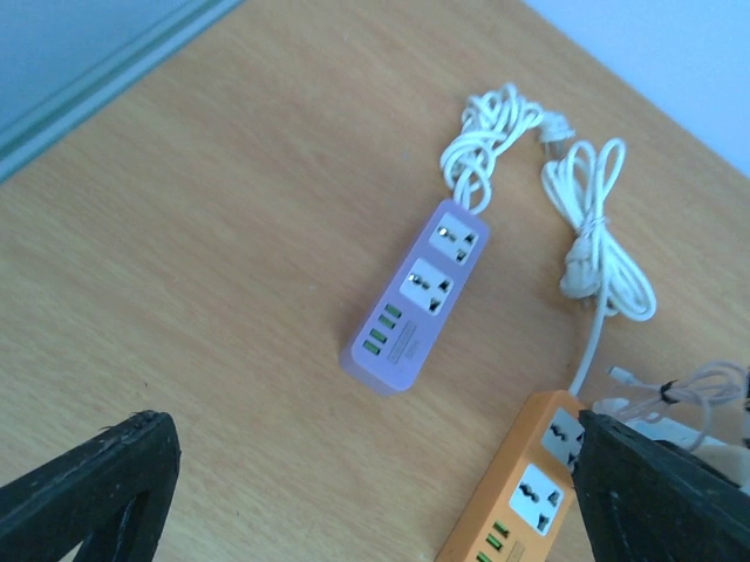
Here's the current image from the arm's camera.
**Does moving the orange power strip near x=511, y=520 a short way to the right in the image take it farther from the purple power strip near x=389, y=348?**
Yes

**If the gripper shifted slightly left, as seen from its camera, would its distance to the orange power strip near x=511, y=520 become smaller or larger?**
Larger

